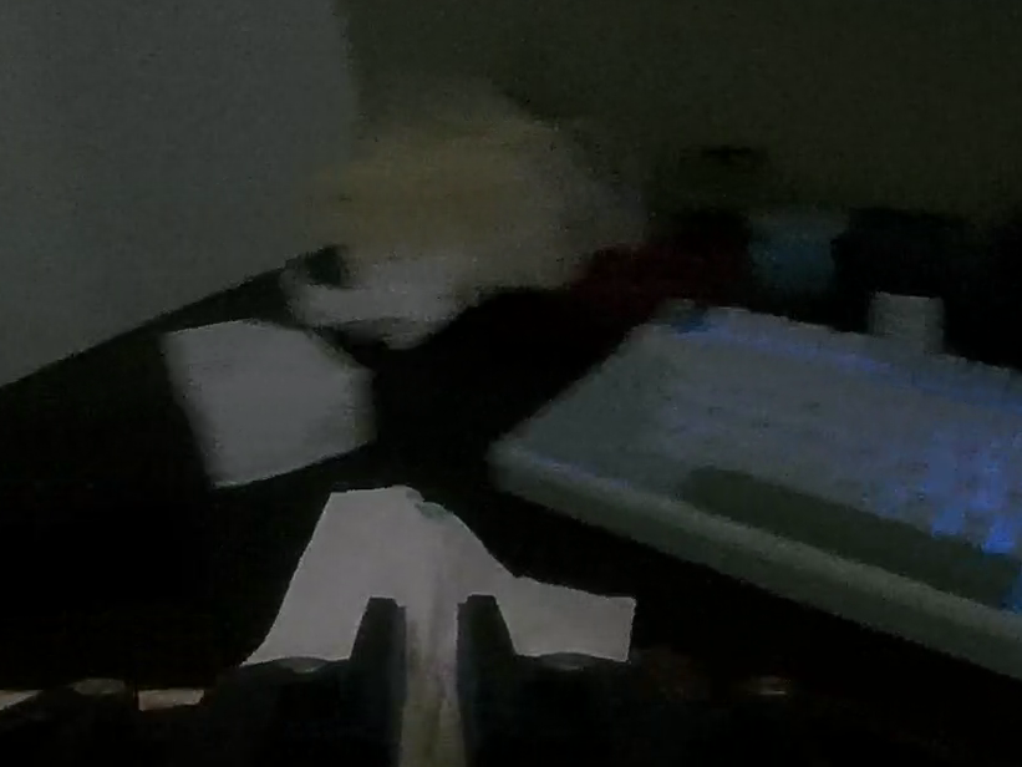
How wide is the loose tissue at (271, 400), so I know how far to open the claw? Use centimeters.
7.9
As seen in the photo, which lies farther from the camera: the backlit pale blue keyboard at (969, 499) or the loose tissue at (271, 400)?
loose tissue
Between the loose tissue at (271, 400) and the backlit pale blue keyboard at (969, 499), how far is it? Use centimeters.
27.1
